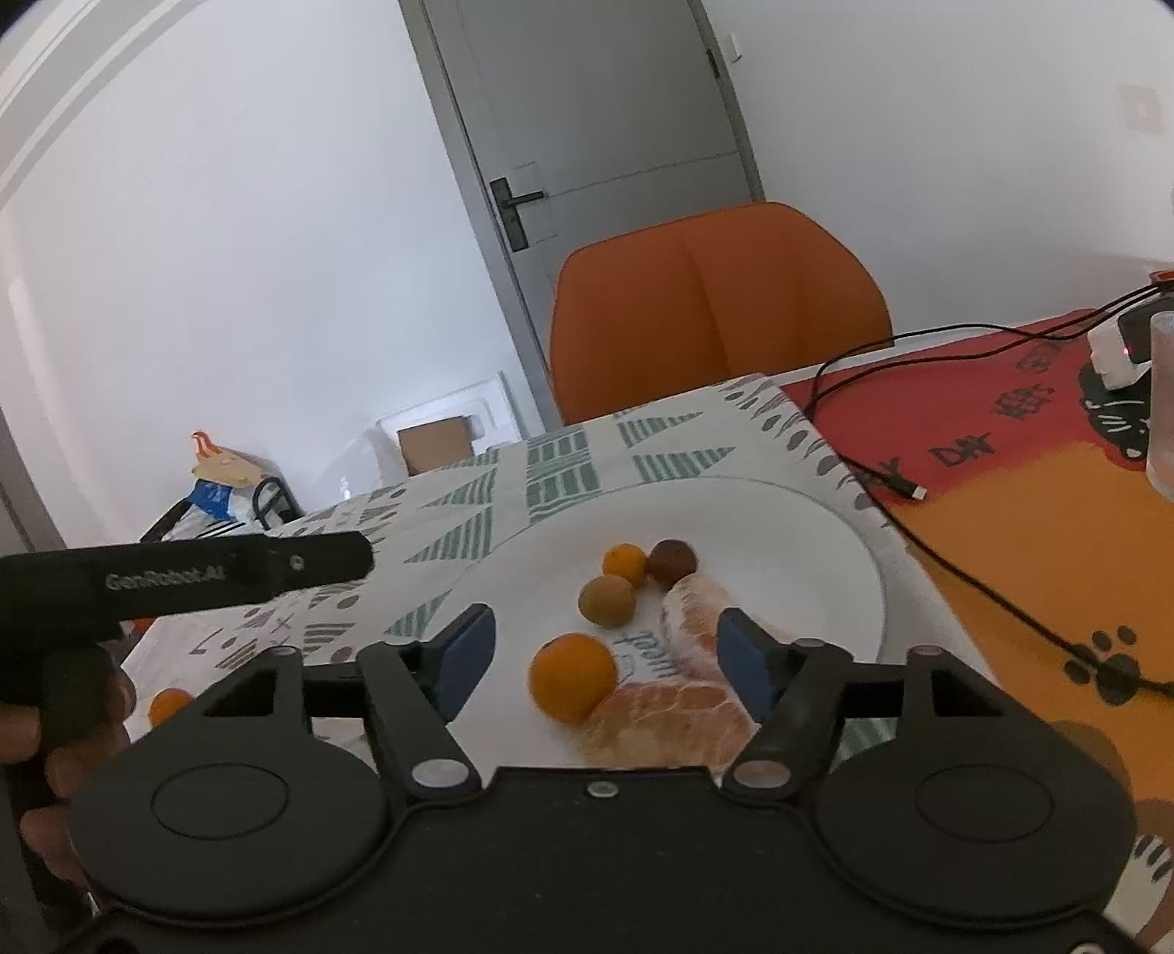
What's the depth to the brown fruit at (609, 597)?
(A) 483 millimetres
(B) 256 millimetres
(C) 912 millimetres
B
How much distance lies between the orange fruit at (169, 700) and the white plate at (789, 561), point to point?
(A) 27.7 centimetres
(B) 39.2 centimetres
B
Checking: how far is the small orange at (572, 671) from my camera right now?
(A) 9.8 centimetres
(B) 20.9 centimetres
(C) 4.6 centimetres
B
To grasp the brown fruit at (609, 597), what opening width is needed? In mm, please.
27 millimetres
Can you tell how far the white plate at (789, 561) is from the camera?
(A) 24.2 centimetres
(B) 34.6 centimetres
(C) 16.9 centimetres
A
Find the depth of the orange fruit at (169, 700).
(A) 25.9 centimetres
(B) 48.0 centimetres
A
